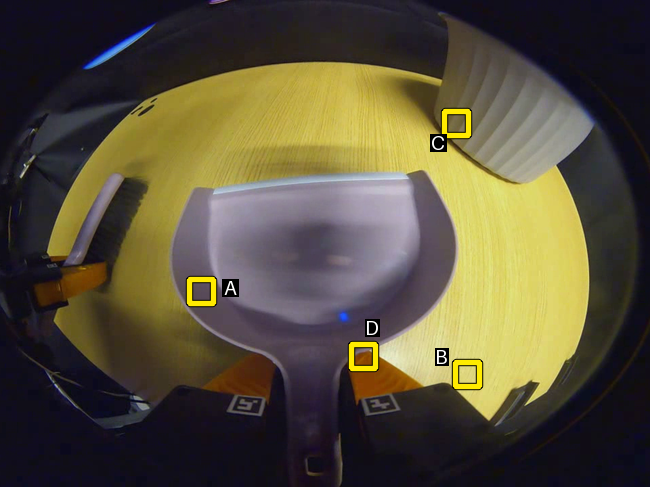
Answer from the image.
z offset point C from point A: 4.9 cm
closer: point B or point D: point D
